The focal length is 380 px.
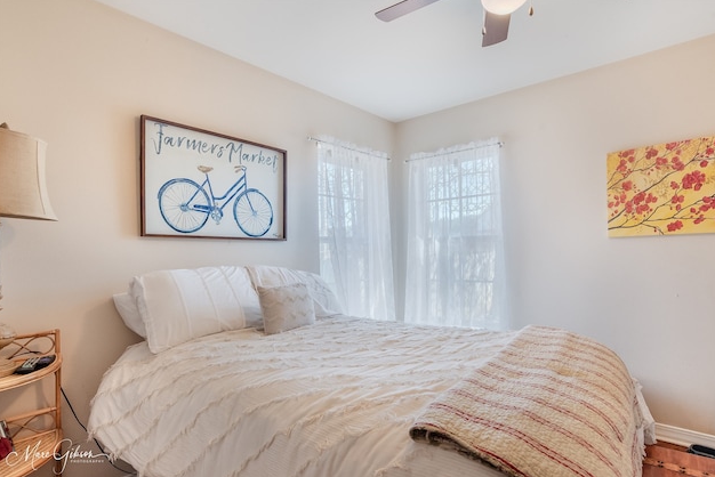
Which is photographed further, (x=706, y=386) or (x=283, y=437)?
(x=706, y=386)

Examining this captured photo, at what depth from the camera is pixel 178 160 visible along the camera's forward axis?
2281mm

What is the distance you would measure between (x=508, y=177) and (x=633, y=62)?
1107mm

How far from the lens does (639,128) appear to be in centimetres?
258

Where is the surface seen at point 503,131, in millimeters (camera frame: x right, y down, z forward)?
(1240, -909, 3211)

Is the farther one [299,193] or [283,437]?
[299,193]

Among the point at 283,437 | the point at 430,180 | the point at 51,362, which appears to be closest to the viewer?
the point at 283,437

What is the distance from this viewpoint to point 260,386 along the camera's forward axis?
1239 mm

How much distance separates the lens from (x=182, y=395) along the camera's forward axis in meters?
1.39

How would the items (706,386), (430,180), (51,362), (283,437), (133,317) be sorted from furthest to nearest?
1. (430,180)
2. (706,386)
3. (133,317)
4. (51,362)
5. (283,437)

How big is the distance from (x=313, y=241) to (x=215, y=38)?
1.55 meters

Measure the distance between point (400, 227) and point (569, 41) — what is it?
207cm

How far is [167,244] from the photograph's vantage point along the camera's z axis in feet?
7.31

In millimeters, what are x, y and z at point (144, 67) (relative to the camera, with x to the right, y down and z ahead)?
(-1213, -972, 2161)

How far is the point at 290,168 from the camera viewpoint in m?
2.94

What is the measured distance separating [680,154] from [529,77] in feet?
3.72

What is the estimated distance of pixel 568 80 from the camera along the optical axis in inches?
113

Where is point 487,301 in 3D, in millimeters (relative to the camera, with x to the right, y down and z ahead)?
(1083, 530, 3151)

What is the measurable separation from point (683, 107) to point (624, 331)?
1.52 m

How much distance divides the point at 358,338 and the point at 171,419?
875 mm

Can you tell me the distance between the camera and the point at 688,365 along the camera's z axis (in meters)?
2.36

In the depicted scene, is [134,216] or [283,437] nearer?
[283,437]

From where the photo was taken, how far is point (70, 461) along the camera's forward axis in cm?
182
